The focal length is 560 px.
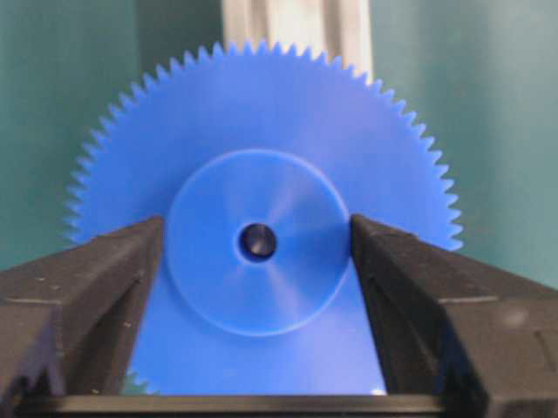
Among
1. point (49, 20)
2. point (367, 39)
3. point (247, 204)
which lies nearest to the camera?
point (247, 204)

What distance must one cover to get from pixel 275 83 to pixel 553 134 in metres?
0.151

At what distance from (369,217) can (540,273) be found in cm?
11.9

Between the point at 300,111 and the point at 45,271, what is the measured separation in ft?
0.288

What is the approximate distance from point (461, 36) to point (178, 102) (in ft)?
0.509

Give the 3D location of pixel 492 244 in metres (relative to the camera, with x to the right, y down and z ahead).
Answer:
(0.100, 0.018, 0.248)

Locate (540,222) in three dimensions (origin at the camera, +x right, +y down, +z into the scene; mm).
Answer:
(121, 8, 246)

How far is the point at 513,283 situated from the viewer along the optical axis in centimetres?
10.3

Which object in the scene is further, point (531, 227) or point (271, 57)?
point (531, 227)

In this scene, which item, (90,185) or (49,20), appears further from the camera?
(49,20)

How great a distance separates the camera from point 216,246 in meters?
0.162

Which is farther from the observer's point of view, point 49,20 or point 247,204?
point 49,20

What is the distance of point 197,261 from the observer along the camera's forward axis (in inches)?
6.40

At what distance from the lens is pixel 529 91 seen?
251mm

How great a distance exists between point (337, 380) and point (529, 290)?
0.285 ft

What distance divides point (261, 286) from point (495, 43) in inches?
6.71

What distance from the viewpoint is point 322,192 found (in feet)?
0.521

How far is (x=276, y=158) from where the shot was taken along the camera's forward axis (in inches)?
6.16

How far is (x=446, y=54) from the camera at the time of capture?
25.7 centimetres

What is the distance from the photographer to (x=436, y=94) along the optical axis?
0.839ft

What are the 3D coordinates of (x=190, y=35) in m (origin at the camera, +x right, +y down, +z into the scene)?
(-0.038, -0.083, 0.272)

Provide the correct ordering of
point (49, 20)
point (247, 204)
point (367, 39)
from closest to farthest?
point (247, 204), point (367, 39), point (49, 20)

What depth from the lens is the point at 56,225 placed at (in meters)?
0.272
